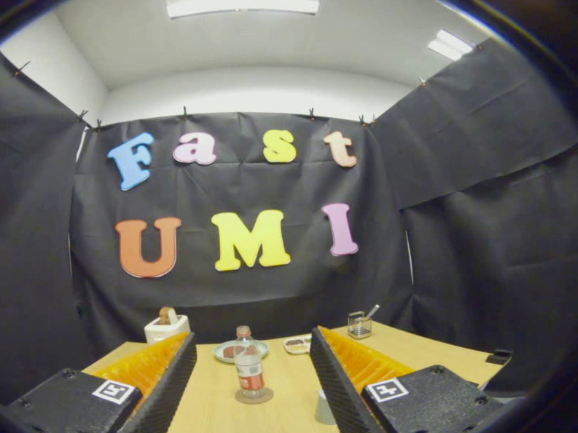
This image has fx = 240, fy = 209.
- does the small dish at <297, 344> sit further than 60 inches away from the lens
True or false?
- False
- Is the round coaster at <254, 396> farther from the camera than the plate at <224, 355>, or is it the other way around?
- The plate
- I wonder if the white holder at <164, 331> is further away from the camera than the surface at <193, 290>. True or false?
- False
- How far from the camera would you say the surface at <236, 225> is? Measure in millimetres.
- 1053 millimetres
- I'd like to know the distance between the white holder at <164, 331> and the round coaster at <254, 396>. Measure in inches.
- 14.5 inches
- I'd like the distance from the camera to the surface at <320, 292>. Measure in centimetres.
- 103.5 centimetres
